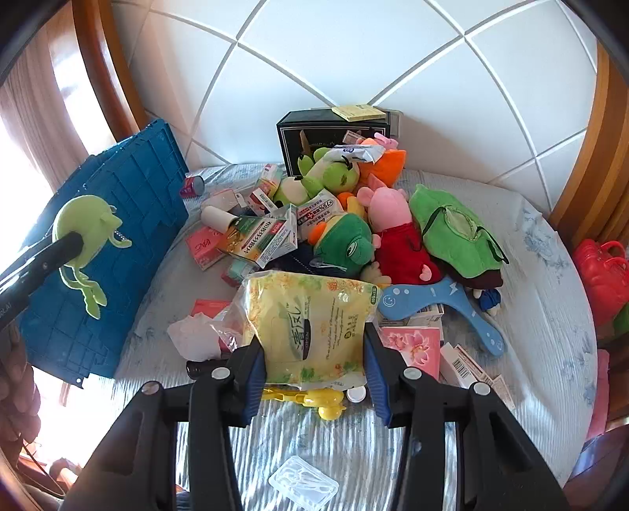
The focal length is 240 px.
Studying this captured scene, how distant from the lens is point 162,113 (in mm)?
647

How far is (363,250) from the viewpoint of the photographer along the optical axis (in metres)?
0.34

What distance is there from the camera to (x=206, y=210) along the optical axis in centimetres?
48.6

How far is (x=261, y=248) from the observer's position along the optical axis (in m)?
0.36

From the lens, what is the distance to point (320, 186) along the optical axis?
1.454ft

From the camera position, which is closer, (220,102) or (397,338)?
(397,338)

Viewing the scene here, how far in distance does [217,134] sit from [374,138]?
576 mm

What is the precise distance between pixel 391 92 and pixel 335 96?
0.15 metres

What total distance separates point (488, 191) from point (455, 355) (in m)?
0.54

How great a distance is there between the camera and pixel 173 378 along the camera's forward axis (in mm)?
366

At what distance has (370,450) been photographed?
270 mm

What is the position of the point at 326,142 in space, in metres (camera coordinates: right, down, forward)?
(0.031, -0.302, 0.535)

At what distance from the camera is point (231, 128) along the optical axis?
2.262 ft

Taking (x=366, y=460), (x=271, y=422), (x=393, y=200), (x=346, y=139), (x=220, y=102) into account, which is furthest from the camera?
(x=220, y=102)

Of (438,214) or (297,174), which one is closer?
(438,214)

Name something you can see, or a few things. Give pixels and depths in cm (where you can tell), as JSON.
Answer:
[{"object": "blue crate", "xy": [118, 252]}, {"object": "black box", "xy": [315, 130], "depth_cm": 51.9}, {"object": "red bag", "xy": [602, 271]}, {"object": "clear case", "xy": [303, 482]}, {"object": "blue plastic handle", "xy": [449, 293], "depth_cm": 35.0}]

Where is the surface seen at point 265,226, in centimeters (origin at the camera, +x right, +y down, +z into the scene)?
(-8.0, -6.6, 39.4)

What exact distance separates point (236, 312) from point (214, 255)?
0.43m
